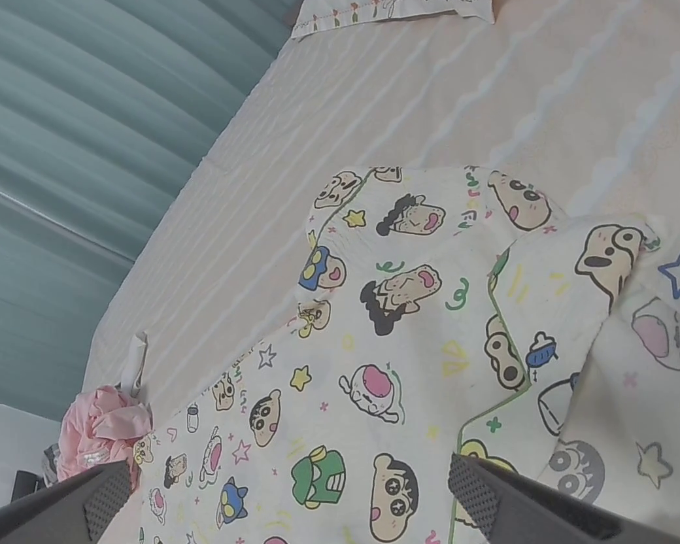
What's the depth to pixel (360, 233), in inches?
Its depth is about 11.4 in.
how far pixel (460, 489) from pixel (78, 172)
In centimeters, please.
The distance is about 167.5 cm.
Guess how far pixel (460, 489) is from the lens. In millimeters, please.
Looks like 86 mm.
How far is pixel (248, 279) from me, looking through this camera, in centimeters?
About 43.8 cm from the camera.
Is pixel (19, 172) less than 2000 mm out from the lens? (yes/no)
Yes
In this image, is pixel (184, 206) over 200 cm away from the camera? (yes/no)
No
